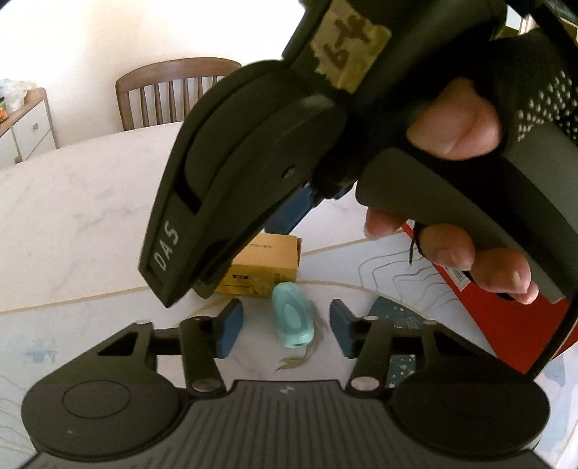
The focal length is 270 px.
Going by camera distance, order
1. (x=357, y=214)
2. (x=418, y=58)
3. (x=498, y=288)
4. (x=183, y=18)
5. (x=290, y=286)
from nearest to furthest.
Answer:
(x=418, y=58)
(x=498, y=288)
(x=290, y=286)
(x=357, y=214)
(x=183, y=18)

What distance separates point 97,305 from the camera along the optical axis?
0.508 feet

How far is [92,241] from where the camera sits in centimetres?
19.5

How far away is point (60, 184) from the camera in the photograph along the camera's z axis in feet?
0.81

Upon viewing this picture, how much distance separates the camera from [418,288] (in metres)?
0.20

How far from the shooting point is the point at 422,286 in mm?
202

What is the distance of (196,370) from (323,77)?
7.8 cm

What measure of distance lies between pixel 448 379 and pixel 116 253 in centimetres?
22.8

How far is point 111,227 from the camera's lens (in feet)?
0.69

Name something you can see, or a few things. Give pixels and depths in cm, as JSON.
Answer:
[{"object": "red box", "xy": [506, 325], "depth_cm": 14.9}]

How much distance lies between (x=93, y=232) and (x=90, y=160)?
16.0 centimetres

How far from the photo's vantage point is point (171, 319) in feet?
0.52

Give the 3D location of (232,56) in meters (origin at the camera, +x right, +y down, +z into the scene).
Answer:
(-0.212, -0.713, 0.863)

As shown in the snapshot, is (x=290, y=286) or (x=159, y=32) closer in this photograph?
(x=290, y=286)

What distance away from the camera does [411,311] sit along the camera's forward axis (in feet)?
0.60

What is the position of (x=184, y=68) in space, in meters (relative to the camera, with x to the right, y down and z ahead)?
(-0.362, -0.608, 0.766)

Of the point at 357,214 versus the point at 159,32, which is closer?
the point at 357,214

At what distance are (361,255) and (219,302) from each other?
0.394ft
